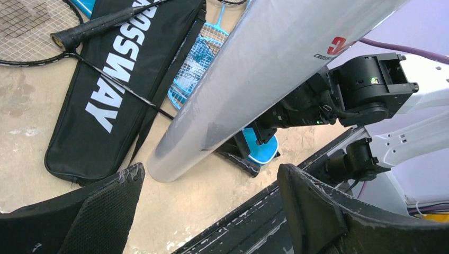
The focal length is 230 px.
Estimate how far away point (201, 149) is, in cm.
26.4
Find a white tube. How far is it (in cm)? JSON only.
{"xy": [278, 47], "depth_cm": 13.4}
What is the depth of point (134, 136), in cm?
39.2
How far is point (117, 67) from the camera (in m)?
0.43
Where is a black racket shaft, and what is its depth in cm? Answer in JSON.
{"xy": [68, 38], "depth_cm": 37.5}
